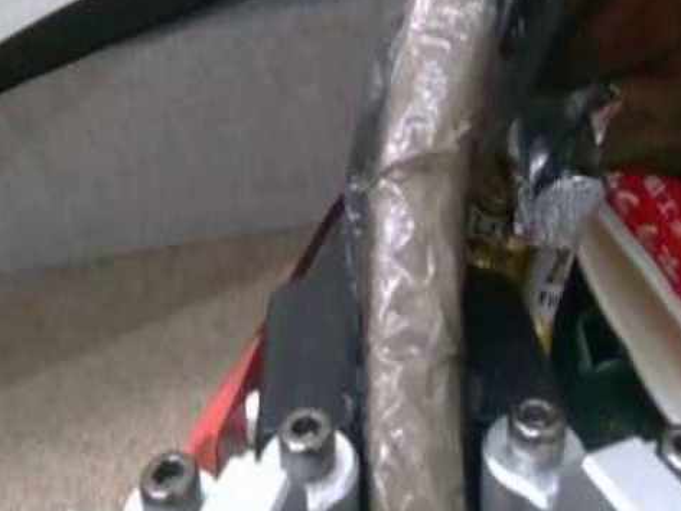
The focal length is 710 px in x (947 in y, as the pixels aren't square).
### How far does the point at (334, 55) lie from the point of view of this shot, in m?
0.423 metres.

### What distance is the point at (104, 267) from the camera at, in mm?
536 millimetres.

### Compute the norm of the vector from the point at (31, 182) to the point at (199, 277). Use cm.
13.1 centimetres.

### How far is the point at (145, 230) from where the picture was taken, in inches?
20.2 inches.

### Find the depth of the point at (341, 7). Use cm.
39.9 centimetres.

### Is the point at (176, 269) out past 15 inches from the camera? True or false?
True.

